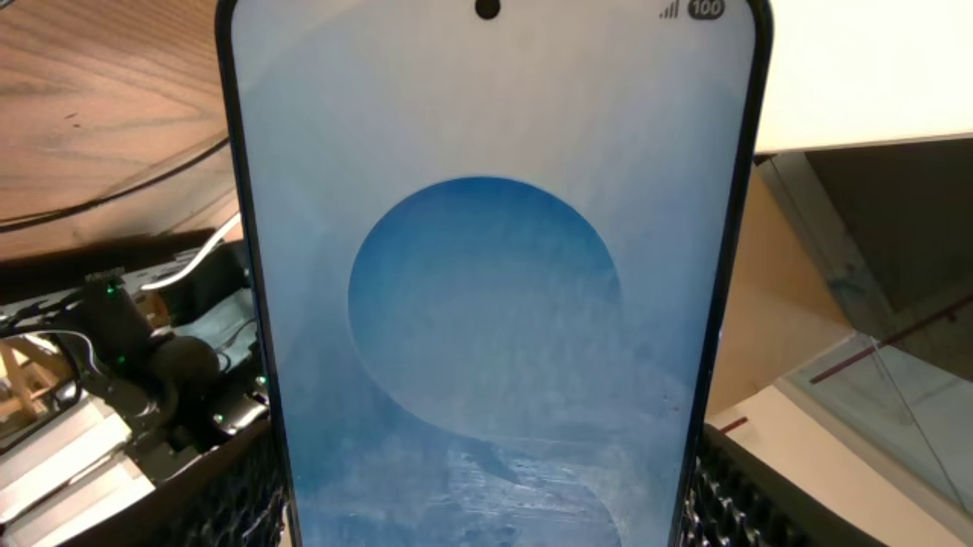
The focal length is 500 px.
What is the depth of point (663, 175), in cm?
7.2
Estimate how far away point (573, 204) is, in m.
0.074
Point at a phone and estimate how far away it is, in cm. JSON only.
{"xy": [494, 145], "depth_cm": 7.1}
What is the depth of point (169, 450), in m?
0.413
